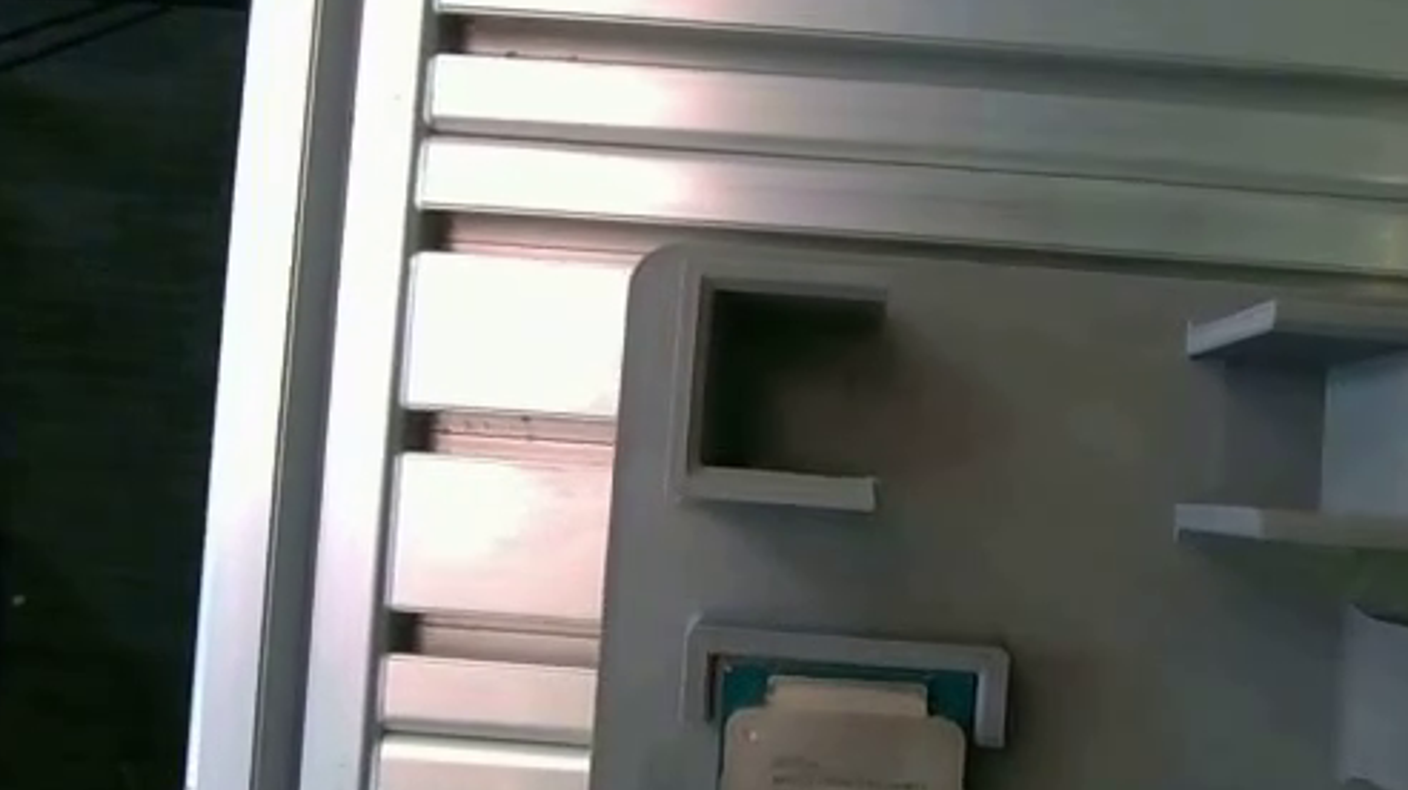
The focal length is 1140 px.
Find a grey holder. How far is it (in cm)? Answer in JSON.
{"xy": [1346, 399], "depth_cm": 21.0}
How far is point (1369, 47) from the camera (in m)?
0.227
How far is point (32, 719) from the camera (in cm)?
105.8
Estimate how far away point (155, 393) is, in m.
1.079
